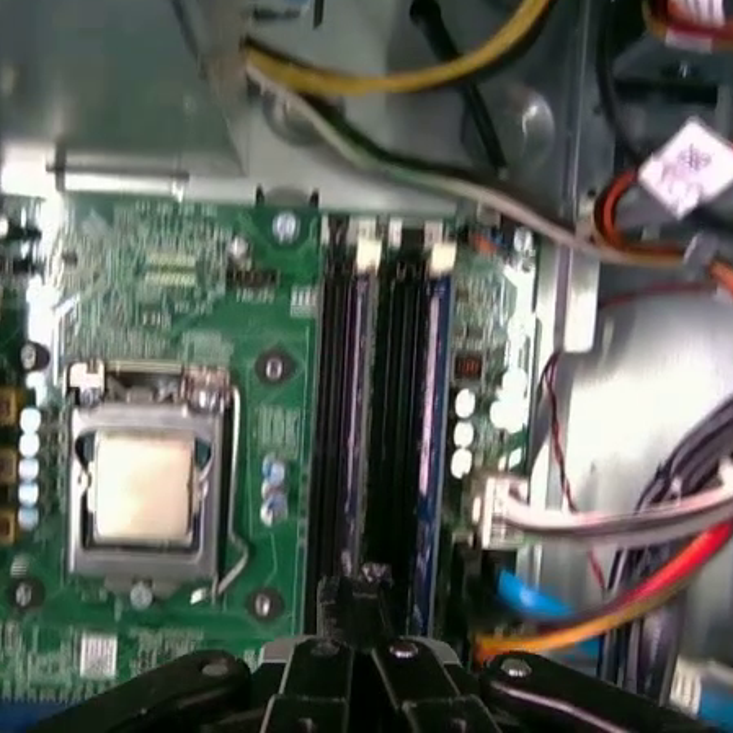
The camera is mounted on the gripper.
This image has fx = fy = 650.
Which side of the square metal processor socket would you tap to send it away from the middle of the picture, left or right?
right
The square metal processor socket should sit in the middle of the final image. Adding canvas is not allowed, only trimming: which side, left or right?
right
